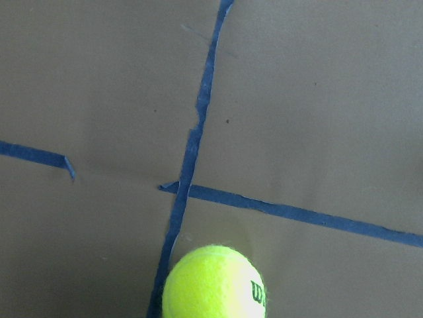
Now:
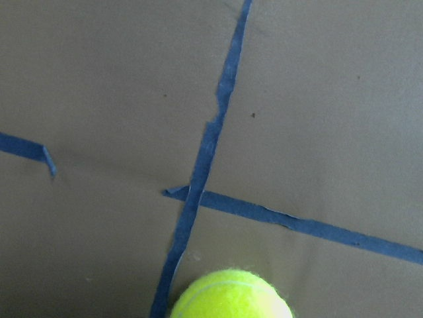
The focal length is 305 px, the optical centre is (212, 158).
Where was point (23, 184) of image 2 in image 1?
[51, 186]
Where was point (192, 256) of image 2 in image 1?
[185, 237]
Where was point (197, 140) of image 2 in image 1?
[183, 145]
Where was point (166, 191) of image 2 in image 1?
[160, 186]
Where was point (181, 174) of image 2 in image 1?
[172, 172]
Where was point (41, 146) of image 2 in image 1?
[63, 156]
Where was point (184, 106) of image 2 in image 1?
[171, 118]
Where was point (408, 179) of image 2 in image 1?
[366, 166]
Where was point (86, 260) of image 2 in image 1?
[102, 244]
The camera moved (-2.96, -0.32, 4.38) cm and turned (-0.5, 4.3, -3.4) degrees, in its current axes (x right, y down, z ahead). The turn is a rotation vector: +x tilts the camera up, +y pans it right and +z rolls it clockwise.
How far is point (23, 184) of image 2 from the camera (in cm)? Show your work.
Match in image 1: (51, 186)
Lens distortion: small
With the camera's turn undone = (51, 186) rotated by (0.5, -4.3, 3.4) degrees = (19, 174)
Disparity in y = 174 - 184 = -10 px
Pixels from centre = 174 - 158 = 16 px
Depth = (focal length × move down - pixels from centre × move ahead) / disparity = (305 × (-0.32) - 16 × 4.38) / (-10) = (-97.6 - 70.08) / (-10) = -167.68 / (-10) = 16.8 cm
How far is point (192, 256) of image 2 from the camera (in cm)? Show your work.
Match in image 1: (185, 237)
Lens distortion: small
With the camera's turn undone = (185, 237) rotated by (0.5, -4.3, 3.4) degrees = (157, 233)
Disparity in x = 157 - 192 = -35 px
Pixels from centre = 157 - 212 = -55 px
Depth = (focal length × move right - pixels from centre × move ahead) / disparity = (305 × (-2.96) - (-55) × 4.38) / (-35) = (-902.8 - (-240.9)) / (-35) = -661.9 / (-35) = 18.9 cm
